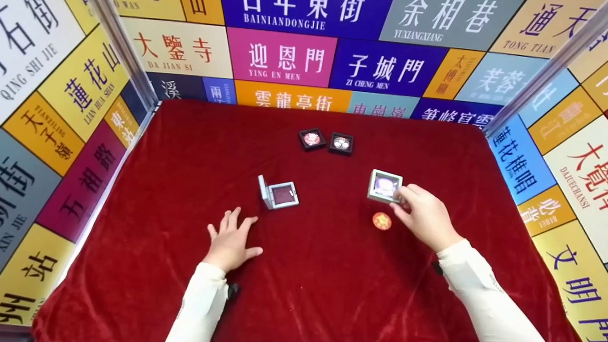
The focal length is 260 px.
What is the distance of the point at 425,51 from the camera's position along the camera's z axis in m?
0.76

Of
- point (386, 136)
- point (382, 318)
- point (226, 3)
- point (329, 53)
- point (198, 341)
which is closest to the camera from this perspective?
point (198, 341)

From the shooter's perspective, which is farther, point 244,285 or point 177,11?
point 177,11

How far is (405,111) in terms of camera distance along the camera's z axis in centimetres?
92.3

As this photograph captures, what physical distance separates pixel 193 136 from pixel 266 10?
1.350ft

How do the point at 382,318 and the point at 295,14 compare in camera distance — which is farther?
the point at 295,14

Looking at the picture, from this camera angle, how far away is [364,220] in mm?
689

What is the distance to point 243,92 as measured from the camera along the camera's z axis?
88.3 cm

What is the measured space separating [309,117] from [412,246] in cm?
51.6

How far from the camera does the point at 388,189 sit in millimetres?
599

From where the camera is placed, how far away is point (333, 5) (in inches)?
25.62

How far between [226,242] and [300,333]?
0.791 feet

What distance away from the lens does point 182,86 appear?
2.851ft

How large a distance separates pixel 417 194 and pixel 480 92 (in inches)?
21.80

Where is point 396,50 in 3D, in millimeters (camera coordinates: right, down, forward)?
(261, -340, 753)

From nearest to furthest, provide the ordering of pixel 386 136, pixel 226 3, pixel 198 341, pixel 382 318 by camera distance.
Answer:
pixel 198 341 < pixel 382 318 < pixel 226 3 < pixel 386 136

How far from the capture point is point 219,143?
79.4 centimetres

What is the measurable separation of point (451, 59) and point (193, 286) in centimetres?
87.5

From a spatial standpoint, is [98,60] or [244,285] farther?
[98,60]

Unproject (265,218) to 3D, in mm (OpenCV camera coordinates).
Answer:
(-102, 123, 671)

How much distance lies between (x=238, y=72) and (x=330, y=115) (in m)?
0.34

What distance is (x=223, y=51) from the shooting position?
2.518 feet

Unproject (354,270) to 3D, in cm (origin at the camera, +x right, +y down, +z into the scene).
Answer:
(11.8, 23.6, 61.2)
